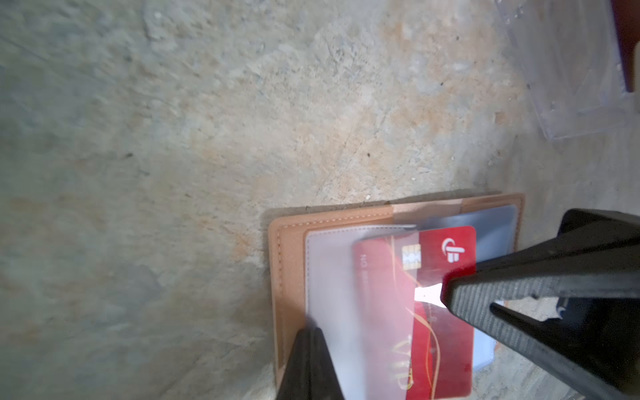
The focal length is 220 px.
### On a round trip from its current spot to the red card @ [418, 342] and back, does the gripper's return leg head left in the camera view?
yes

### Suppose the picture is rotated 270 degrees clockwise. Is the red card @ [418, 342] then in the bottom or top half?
top

